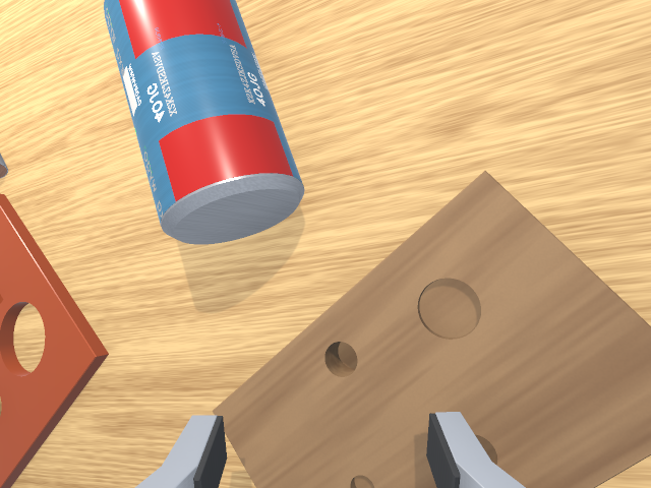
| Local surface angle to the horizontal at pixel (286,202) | 90 deg |
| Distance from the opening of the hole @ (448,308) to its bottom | 5 mm |
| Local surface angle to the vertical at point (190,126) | 71 deg |
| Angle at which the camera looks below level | 67 deg |
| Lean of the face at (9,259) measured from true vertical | 89 deg |
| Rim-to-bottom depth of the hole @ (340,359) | 16 mm |
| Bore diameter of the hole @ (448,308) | 24 mm |
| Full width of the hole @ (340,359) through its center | 15 mm |
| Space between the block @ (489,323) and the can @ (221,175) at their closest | 47 mm |
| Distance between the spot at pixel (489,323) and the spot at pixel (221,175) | 115 mm |
